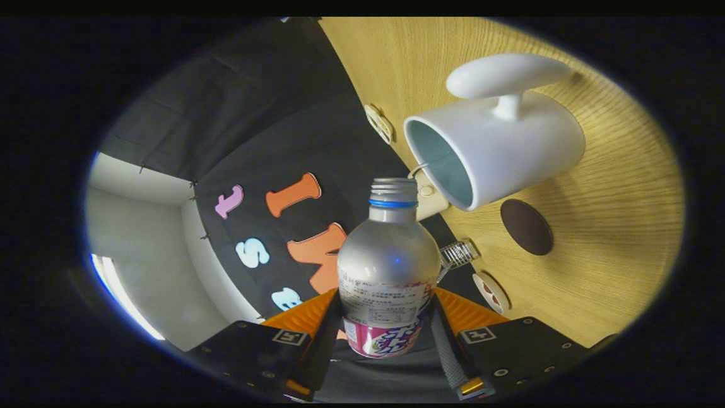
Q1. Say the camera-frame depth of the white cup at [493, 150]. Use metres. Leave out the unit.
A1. 0.078

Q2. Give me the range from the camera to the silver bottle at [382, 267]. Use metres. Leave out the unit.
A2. 0.096

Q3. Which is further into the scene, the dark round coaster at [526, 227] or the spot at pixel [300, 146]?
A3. spot at pixel [300, 146]

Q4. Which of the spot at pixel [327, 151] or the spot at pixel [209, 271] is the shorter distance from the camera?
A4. spot at pixel [327, 151]

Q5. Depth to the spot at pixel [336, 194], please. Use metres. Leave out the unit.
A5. 0.867

